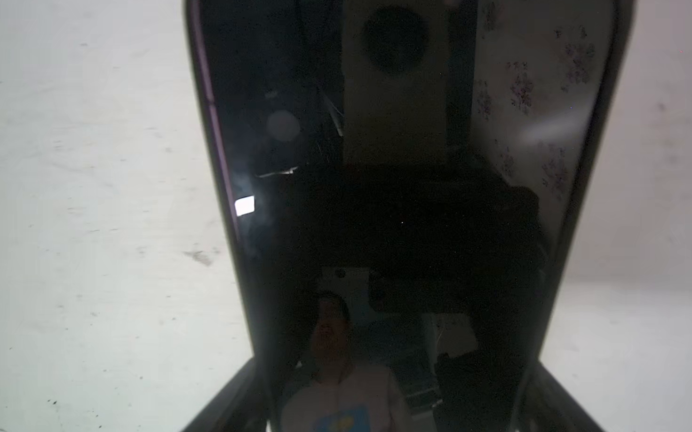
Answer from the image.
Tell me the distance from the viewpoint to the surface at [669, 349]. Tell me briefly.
Looks like 10.5 cm.
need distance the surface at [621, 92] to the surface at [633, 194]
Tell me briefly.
Looks like 3.3 cm.
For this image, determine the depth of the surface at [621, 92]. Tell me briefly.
The surface at [621, 92] sits about 9.0 cm away.
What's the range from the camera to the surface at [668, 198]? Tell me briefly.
Around 9.3 cm.
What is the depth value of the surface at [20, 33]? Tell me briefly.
About 17.1 cm.
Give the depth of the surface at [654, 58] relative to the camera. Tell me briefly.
That's 8.5 cm.
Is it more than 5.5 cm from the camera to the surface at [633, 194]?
Yes
